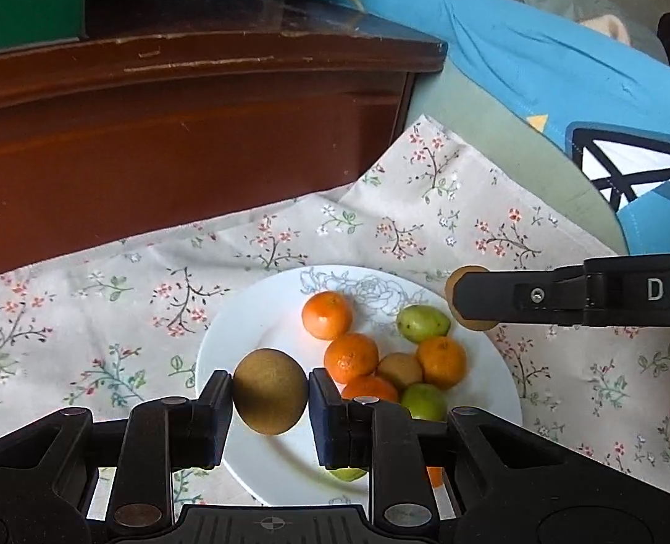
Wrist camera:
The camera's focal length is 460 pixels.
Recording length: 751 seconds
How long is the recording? 751 seconds
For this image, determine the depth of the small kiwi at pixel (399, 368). 263 mm
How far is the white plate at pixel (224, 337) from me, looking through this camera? 269 mm
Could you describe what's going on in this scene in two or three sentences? A black gripper holds a round brown fruit above a plate of orange, green and brown fruits. The plate sits on a pale cloth with a pattern of small flowers and branches. Behind it are a dark reddish-brown piece of wooden furniture and some bright blue fabric.
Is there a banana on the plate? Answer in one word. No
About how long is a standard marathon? About 42.2 kilometres
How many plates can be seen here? There is one plate.
